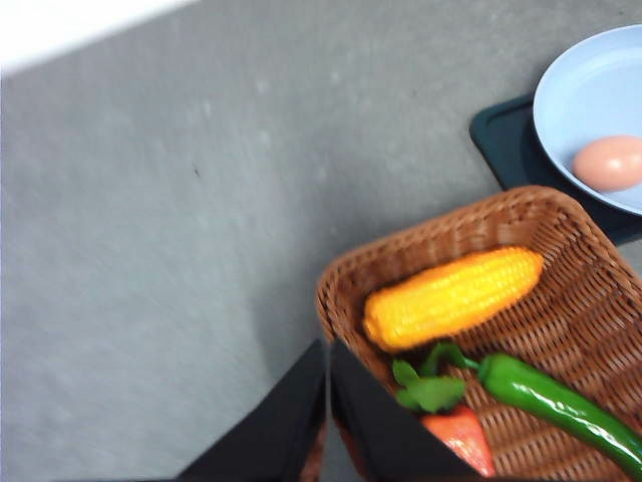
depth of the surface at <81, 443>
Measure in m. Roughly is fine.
Around 0.37 m.
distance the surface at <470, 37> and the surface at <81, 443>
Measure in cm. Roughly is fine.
Around 54 cm.
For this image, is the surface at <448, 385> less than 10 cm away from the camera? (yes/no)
No.
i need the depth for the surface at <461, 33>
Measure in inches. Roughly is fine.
Around 20 in.
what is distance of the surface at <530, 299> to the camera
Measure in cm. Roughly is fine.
Around 35 cm.
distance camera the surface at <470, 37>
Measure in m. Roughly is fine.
Around 0.50 m.
